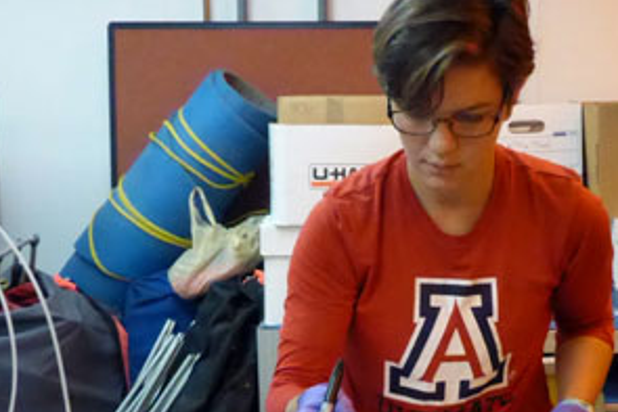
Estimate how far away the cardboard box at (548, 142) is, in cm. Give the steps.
Endpoints: (500, 140), (583, 140)
Physical size: about 19.3 cm
Size in the image = 583 - 500 = 83 px
Focal length: about 1070 px
Depth = focal length * physical size / size in the image = 1070 * 19.3 / 83 = 248.8 cm
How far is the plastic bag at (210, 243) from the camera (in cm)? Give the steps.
Endpoints: (203, 190), (174, 293)
Physical size: about 25.6 cm
Size in the image = sqrt((203 - 174)^2 + (293 - 190)^2) = 107 px
Depth = focal length * physical size / size in the image = 1070 * 25.6 / 107 = 256.0 cm
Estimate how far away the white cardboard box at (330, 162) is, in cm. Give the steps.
Endpoints: (269, 146), (399, 146)
Physical size: about 28.7 cm
Size in the image = 399 - 269 = 130 px
Depth = focal length * physical size / size in the image = 1070 * 28.7 / 130 = 236.2 cm
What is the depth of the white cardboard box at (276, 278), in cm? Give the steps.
Endpoints: (285, 226), (265, 325)
Physical size: about 22.3 cm
Size in the image = sqrt((285 - 265)^2 + (325 - 226)^2) = 101 px
Depth = focal length * physical size / size in the image = 1070 * 22.3 / 101 = 236.2 cm
